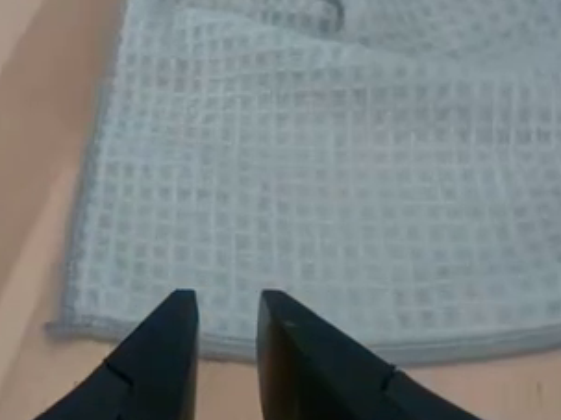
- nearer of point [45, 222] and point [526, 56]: point [45, 222]
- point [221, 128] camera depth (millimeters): 222
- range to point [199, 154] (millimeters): 216
